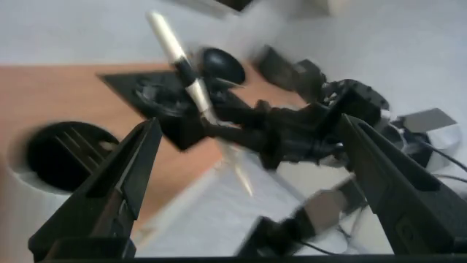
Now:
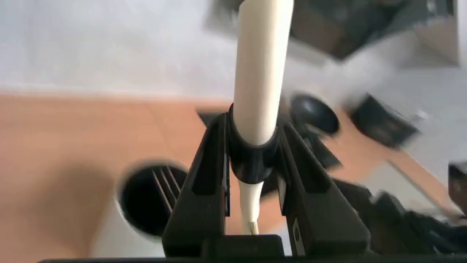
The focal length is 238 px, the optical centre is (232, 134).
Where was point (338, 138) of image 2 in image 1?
[247, 87]
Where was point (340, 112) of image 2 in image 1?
[246, 64]
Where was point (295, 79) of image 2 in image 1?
[199, 32]
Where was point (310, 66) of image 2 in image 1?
[212, 18]
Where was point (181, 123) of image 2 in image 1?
[80, 87]
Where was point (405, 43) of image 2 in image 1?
out of view
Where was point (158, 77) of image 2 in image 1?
[34, 32]
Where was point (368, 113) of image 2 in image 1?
[270, 63]
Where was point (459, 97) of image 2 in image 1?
[334, 43]
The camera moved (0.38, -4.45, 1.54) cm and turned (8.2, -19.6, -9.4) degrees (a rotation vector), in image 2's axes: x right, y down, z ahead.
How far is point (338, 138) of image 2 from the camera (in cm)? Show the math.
Same point in image 1: (247, 87)
Lens distortion: small
Without the rotation = (247, 87) rotated by (-8.2, 19.6, 9.4) degrees = (338, 130)
Parallax in y = 130 − 138 = -8 px, too small to triangulate
Estimated depth ≈ 138.3 cm
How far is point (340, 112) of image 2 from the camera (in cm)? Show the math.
Same point in image 1: (246, 64)
Lens distortion: small
Without the rotation = (246, 64) rotated by (-8.2, 19.6, 9.4) degrees = (340, 106)
Parallax in y = 106 − 112 = -6 px, too small to triangulate
Estimated depth ≈ 173.4 cm
